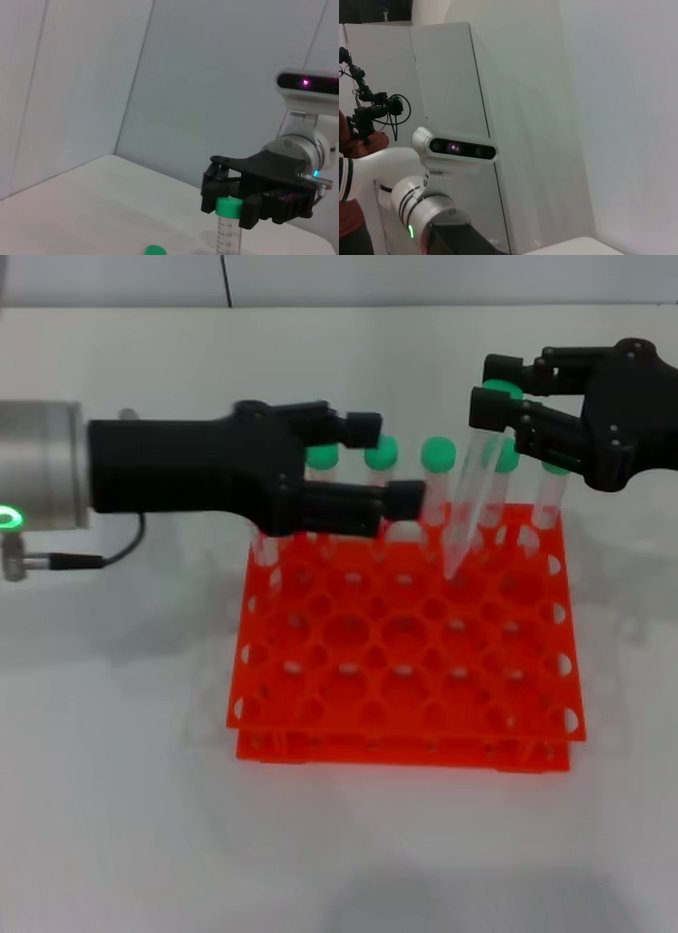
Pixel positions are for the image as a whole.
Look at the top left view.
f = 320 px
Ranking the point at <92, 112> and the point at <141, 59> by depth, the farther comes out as the point at <141, 59>.
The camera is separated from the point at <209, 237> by five hundred ninety-four millimetres.
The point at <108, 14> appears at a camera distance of five hundred ninety-six millimetres.
